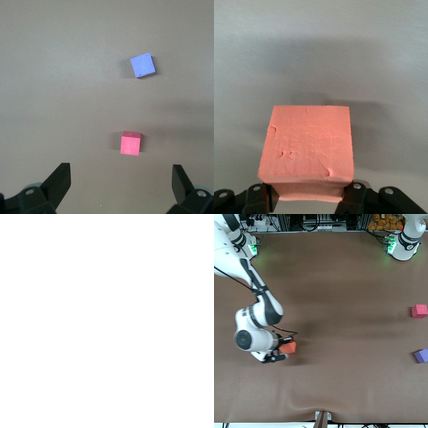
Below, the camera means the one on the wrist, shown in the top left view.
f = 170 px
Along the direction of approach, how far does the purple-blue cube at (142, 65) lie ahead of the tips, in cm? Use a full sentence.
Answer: In the pointing direction, the distance still to close between the jaws and the purple-blue cube at (142, 65) is 36.3 centimeters.
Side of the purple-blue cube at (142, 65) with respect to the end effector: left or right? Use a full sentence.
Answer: Compared with the jaws, the purple-blue cube at (142, 65) is off to the right.
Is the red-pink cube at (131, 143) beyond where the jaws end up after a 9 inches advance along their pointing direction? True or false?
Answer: True
